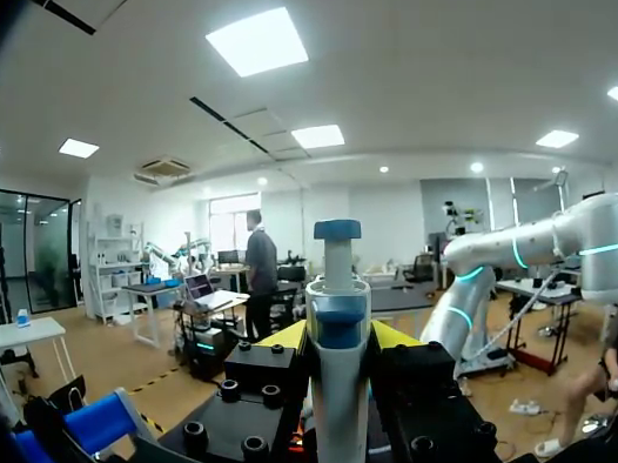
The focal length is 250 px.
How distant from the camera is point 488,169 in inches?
154.97

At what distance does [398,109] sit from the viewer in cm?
240.7

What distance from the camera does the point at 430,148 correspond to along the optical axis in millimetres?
3432

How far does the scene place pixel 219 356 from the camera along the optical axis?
2.37 meters

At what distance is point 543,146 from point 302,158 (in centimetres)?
427.3

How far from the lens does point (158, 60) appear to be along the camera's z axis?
1324mm

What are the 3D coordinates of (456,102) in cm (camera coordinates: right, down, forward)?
(154.4, -140.3, 208.0)

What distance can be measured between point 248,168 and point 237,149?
2.277 ft

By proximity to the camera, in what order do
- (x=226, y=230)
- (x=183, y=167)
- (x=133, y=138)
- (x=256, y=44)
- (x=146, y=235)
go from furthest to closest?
(x=226, y=230)
(x=146, y=235)
(x=183, y=167)
(x=133, y=138)
(x=256, y=44)

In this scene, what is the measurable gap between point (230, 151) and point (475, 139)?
3630 mm

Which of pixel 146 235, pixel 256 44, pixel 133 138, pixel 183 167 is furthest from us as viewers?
pixel 146 235

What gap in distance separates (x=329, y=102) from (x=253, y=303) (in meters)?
2.15

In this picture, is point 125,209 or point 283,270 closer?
point 283,270

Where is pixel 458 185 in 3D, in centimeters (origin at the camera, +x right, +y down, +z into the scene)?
(327.7, -103.6, 473.2)

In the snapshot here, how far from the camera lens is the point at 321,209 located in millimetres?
5337

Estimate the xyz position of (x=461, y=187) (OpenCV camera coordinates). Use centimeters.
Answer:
(333.2, -98.5, 472.0)

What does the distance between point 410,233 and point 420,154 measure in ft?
6.35

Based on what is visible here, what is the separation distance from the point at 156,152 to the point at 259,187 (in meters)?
2.56

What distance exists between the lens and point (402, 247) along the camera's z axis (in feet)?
16.16

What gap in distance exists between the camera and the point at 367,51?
4.955 feet

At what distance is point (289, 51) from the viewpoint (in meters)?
1.44

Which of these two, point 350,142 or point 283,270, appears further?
point 350,142

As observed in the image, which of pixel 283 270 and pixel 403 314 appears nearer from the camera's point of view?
pixel 403 314
